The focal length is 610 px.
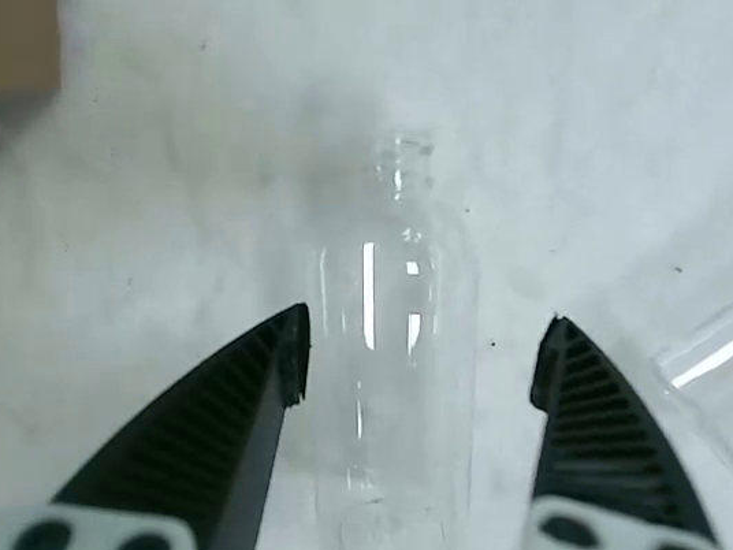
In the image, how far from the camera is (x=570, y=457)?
9.2cm

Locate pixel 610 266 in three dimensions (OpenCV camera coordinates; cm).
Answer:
(6.9, -0.3, 17.7)

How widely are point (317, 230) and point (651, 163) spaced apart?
0.093 metres

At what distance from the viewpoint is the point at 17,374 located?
7.19 inches

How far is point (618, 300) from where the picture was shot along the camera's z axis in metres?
0.180

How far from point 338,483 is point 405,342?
52mm

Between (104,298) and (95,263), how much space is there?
0.035 ft

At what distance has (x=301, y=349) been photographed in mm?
133

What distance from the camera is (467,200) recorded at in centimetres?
17.1

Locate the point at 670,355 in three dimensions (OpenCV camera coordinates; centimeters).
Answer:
(9.0, 2.4, 18.5)

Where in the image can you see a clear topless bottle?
(398, 387)

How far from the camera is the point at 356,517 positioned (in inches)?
7.85

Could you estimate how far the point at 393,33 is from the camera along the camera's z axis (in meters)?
0.158

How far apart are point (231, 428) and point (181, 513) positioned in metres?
0.020

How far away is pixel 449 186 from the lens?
0.557 feet
